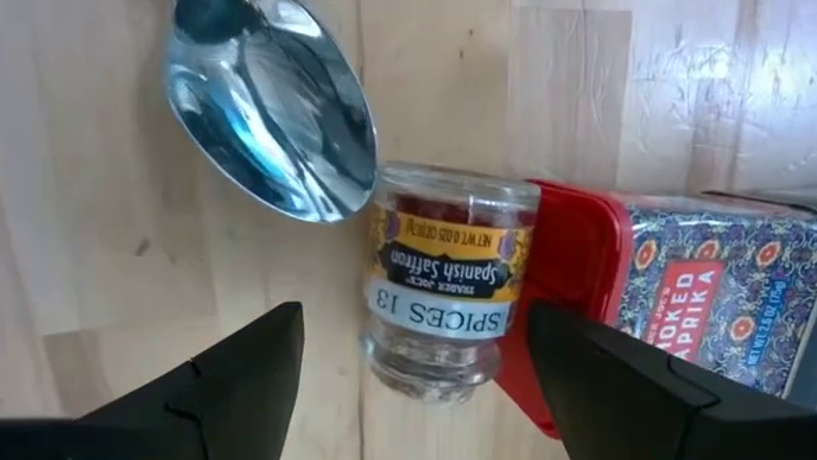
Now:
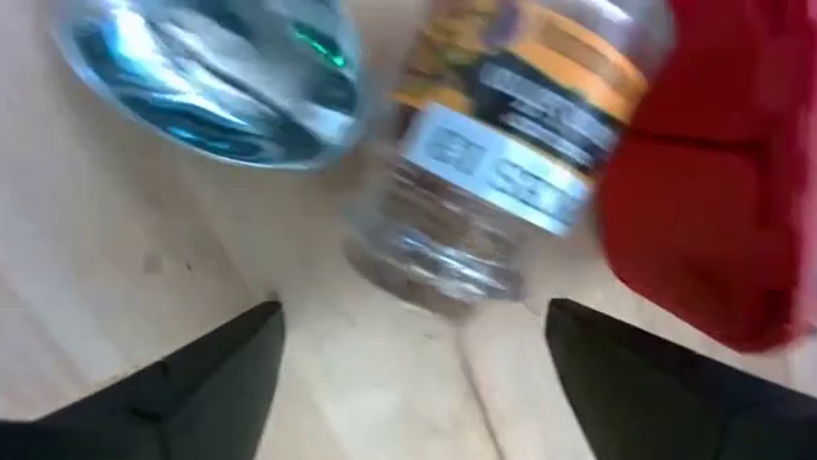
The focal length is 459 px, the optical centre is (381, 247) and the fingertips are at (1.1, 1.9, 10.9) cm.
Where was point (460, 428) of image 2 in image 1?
[339, 451]
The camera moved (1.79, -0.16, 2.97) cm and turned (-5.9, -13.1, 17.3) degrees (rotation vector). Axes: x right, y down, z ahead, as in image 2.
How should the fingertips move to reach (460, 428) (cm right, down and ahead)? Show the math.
Same point in image 1: (339, 451)
Lens distortion: small
Corrected for the turn = (339, 451) rotated by (5.9, 13.1, -17.3) degrees = (497, 388)
Parallax in y = 388 - 428 = -40 px
Pixels from centre = 388 - 247 = 141 px
Depth = (focal length × move down - pixels from centre × move ahead) / parallax = (459 × (-0.16) - 141 × 2.97) / (-40) = (-73.44 - 418.77) / (-40) = -492.21 / (-40) = 12.3 cm
Right of the camera = (x - centre x) × depth / focal length = (460 - 381) × 12.3 / 459 = 2.1 cm
Down from the camera = (y - centre y) × depth / focal length = (428 - 247) × 12.3 / 459 = 4.9 cm
From the fingertips = (right, down, depth) - fingertips = (2.1, 4.9, 12.3) - (1.1, 1.9, 10.9) = (1.0, 3.0, 1.4) cm
If I closed now, would that point be between the fingertips? no
